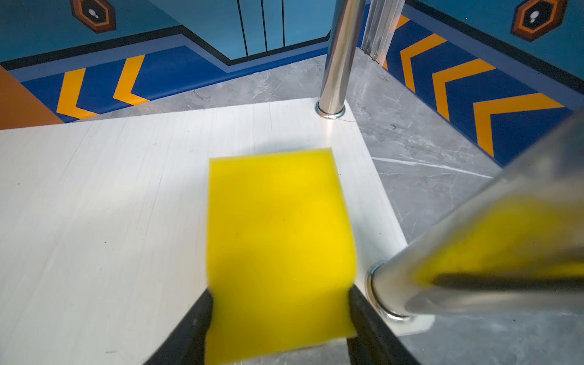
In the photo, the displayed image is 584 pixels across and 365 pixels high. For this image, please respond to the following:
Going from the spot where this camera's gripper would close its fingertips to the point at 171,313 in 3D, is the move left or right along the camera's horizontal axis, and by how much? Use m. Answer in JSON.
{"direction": "left", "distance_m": 0.066}

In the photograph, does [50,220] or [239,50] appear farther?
[239,50]

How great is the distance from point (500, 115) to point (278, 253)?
1.241ft

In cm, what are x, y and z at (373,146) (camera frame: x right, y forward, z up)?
(11.6, 26.9, 3.7)

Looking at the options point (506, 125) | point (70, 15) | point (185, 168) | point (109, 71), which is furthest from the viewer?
point (109, 71)

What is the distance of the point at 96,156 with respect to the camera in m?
0.188

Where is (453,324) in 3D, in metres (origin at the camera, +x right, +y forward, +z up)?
(0.136, 0.166, -0.112)

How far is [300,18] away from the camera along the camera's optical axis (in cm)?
36.5

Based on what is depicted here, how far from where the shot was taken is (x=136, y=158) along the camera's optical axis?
185mm

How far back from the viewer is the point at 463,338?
16.1 cm

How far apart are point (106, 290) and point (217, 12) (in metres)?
0.354

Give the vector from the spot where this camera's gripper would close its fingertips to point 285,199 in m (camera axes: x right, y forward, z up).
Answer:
(0.001, 0.011, 0.040)

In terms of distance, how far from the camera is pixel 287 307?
3.22 inches

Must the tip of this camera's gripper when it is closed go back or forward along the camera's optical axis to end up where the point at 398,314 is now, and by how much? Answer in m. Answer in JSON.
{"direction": "forward", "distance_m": 0.018}

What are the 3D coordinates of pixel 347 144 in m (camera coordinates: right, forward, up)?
(0.057, 0.186, 0.027)

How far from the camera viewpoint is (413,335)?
0.536 feet

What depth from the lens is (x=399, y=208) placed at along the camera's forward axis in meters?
0.221

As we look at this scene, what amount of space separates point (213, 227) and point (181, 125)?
5.86 inches

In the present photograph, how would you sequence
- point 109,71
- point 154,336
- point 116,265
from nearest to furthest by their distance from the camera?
1. point 154,336
2. point 116,265
3. point 109,71

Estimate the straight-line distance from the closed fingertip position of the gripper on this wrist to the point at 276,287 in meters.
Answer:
0.012

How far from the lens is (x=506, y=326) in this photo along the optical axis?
0.540 feet

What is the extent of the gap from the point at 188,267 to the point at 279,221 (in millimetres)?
78

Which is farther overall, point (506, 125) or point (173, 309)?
point (506, 125)

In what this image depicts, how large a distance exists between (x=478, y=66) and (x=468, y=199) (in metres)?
0.353

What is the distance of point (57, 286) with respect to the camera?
0.425ft

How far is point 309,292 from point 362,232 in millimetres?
72

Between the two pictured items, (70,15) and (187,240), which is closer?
(187,240)
